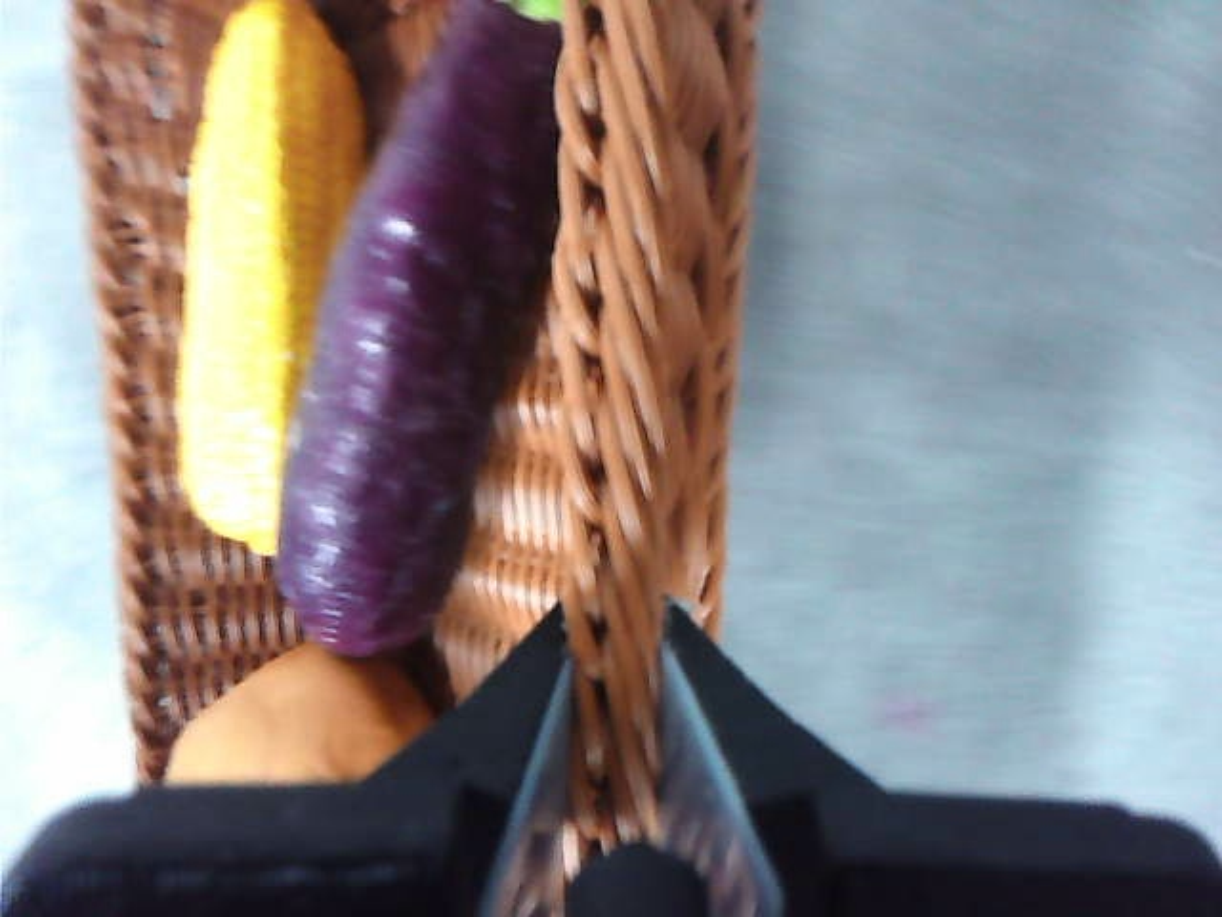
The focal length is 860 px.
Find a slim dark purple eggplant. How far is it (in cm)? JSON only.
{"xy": [440, 268], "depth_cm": 14.3}
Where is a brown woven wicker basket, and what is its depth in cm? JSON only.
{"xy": [600, 501], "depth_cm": 11.1}
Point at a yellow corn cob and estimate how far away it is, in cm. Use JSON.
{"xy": [277, 161], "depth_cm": 17.5}
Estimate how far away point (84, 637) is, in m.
0.413
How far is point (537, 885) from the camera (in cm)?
9.6
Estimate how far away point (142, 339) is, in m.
0.218
